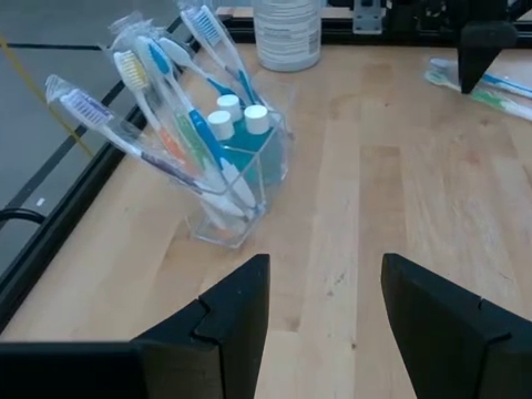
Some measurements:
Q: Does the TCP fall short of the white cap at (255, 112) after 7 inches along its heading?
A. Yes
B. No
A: A
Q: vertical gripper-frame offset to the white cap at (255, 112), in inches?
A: up by 0.8 inches
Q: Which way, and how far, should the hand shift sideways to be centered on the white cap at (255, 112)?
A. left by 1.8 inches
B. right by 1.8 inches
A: A
